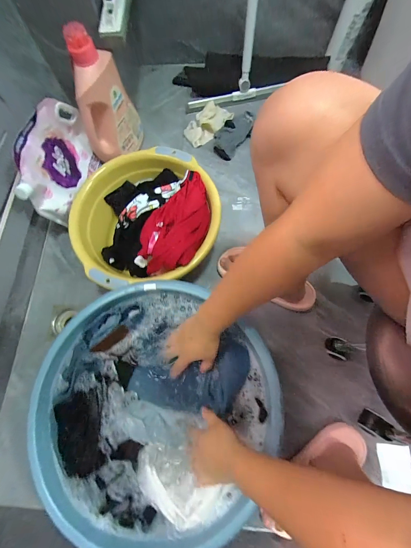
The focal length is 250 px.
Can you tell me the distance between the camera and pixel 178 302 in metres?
0.54

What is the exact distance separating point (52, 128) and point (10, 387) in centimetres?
68.9

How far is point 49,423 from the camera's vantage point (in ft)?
1.59

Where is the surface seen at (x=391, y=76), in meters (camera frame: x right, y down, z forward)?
(0.627, -0.666, 0.839)

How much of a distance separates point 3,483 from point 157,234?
0.68 m

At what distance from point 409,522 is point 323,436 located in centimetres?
40.3

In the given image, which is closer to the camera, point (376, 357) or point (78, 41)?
point (376, 357)

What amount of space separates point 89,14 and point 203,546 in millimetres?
1176

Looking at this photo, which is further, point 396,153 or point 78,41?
point 78,41

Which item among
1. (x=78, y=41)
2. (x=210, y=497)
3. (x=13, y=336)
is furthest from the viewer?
(x=13, y=336)

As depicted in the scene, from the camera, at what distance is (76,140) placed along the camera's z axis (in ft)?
2.43

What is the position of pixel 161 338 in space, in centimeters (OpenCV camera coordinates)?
(-9.2, 13.6, 52.2)

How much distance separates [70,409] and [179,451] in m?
0.23

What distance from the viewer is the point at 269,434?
451mm

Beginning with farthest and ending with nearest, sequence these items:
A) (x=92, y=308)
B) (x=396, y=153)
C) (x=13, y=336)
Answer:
(x=13, y=336)
(x=92, y=308)
(x=396, y=153)

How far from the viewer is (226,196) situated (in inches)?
31.32

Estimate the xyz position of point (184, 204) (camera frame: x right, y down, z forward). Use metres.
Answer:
(-0.047, -0.157, 0.565)

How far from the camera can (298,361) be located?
2.084ft

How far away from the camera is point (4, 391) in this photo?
2.136 ft

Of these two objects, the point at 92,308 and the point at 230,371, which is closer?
the point at 230,371

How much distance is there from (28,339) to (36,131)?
0.55 metres

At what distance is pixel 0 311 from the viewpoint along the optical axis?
2.230 feet

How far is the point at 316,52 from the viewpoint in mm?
993
